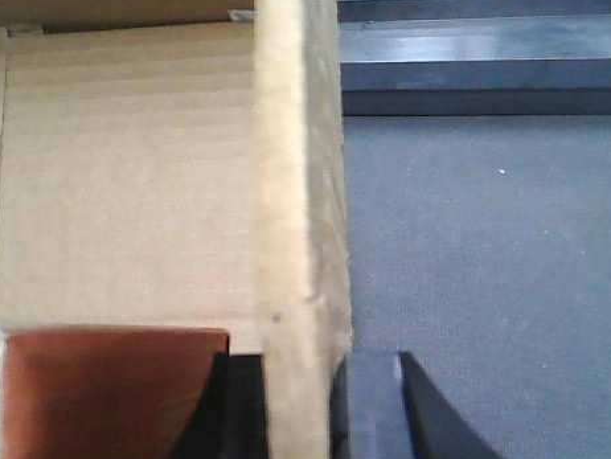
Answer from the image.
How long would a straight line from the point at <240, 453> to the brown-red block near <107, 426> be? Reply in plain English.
That's roughly 4.7 centimetres.
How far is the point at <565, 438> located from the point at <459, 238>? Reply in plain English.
Straight line: 21.6 centimetres.
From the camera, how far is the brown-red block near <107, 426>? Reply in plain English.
12.1 centimetres.
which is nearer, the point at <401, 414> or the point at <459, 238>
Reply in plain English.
The nearer one is the point at <401, 414>.
